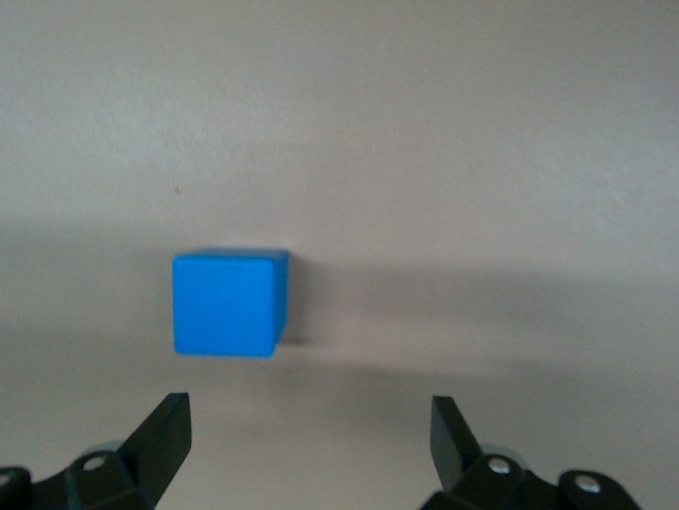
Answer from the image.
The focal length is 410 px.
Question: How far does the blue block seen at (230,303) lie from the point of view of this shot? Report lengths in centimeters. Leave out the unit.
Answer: 20.1

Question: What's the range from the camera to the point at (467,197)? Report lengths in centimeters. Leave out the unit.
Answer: 24.4

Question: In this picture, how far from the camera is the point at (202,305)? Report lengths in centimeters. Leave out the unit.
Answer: 20.1

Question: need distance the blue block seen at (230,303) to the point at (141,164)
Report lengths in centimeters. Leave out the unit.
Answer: 10.9

